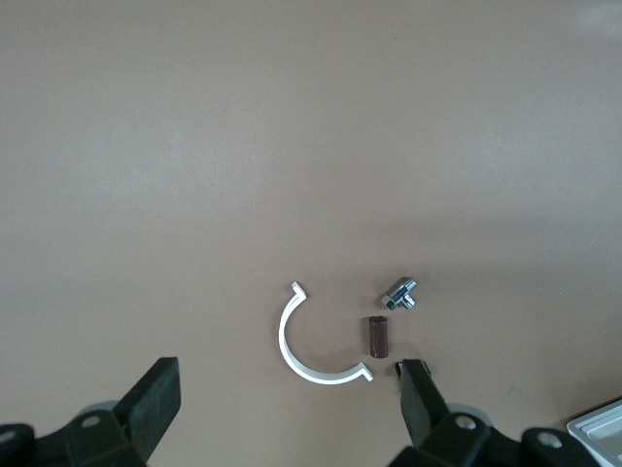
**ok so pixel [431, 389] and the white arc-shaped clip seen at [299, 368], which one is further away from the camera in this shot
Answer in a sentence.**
I'd go with the white arc-shaped clip seen at [299, 368].

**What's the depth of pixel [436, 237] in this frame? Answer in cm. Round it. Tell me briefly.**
60 centimeters or so.

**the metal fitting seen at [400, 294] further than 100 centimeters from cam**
No

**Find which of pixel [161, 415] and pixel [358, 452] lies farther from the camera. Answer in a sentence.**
It would be pixel [358, 452].

